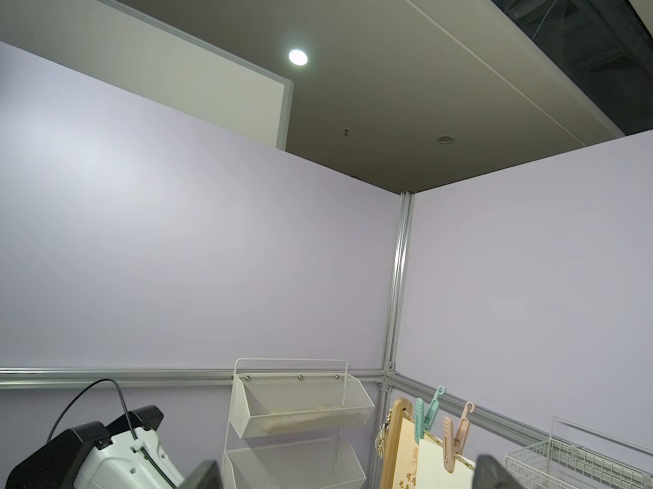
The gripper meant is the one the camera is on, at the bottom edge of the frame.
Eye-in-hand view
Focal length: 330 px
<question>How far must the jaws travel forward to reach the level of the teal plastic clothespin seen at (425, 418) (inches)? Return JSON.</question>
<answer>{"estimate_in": 10.9}</answer>
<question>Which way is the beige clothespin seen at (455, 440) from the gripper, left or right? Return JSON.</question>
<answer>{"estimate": "right"}</answer>
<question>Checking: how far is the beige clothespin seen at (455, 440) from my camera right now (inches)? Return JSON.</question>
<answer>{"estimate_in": 15.8}</answer>
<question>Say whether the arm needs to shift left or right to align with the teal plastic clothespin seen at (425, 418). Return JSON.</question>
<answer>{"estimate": "right"}</answer>
